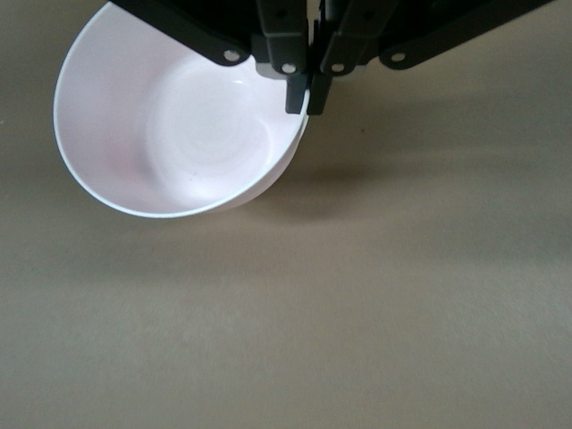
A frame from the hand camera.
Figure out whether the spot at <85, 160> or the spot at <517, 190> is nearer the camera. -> The spot at <85, 160>.
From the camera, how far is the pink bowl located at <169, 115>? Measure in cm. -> About 21 cm.
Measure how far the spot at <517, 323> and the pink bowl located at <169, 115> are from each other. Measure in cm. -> About 24 cm.
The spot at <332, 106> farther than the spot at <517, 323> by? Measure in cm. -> About 4 cm.
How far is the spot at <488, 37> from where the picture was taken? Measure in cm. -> About 24 cm.
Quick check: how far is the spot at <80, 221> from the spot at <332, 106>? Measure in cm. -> About 20 cm.
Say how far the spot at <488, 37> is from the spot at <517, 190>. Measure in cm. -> About 11 cm.
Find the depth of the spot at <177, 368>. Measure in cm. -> About 22 cm.
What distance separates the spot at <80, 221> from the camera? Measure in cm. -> About 26 cm.
